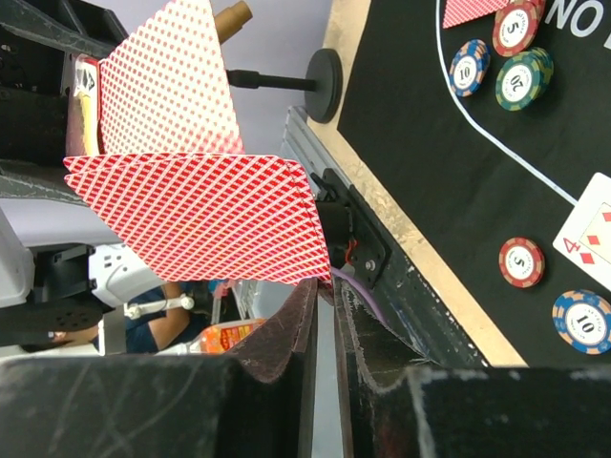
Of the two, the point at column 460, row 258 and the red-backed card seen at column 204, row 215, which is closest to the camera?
the red-backed card seen at column 204, row 215
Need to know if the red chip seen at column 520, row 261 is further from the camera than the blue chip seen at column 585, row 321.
yes
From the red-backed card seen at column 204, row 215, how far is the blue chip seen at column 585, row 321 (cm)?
26.5 centimetres
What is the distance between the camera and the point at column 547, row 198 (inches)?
12.0 inches
